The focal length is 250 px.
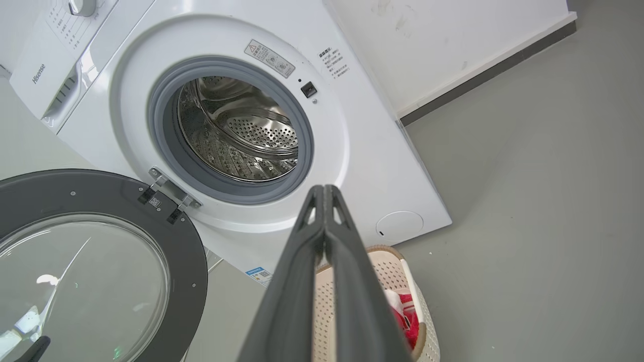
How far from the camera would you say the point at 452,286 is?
54.4cm

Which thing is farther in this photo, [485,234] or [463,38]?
[463,38]

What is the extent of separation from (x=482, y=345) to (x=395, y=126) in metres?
0.43

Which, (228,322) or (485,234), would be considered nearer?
(485,234)

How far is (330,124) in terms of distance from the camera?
48.4 cm

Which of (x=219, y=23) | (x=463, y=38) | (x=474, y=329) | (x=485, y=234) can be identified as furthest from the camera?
(x=463, y=38)

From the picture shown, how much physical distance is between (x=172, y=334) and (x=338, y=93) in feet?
1.93

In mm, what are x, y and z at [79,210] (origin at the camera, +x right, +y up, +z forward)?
(-449, -58, 450)

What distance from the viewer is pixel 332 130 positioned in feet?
1.61

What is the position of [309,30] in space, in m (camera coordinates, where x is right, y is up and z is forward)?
(-0.016, 0.227, 0.373)

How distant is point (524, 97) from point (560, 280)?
61.4 cm

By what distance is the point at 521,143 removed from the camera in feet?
2.22

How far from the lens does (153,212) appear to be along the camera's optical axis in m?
0.55

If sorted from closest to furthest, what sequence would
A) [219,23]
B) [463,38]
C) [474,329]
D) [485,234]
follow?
[219,23]
[474,329]
[485,234]
[463,38]

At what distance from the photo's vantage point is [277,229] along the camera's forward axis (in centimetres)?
65.2

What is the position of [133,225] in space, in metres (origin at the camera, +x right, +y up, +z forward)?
(-0.384, -0.096, 0.505)

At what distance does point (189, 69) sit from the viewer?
0.43m

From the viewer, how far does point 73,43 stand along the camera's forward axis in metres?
0.41

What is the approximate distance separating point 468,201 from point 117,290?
0.82 m

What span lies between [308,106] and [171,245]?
42.8cm

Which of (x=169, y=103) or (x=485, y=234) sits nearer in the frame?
(x=169, y=103)

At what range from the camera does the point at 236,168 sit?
2.885 feet

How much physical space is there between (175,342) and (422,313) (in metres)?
0.50
